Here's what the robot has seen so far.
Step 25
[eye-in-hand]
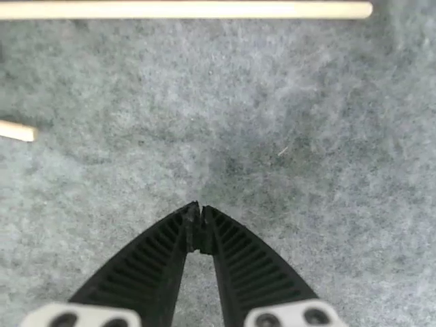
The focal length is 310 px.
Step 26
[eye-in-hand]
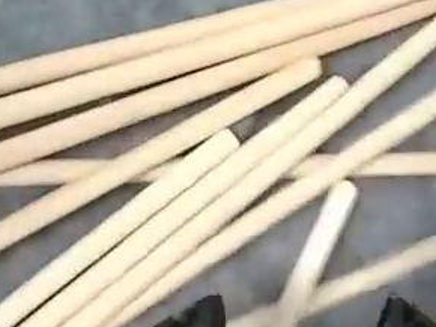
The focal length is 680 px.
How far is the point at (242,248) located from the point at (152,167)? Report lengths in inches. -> 1 inch
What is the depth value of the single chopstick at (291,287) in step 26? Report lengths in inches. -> 6 inches
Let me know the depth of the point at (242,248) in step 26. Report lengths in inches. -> 6 inches
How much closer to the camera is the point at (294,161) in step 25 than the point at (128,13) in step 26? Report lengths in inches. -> 1 inch
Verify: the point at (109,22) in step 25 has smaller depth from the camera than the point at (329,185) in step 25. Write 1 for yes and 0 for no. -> 1
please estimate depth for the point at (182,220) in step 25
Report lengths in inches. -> 4 inches
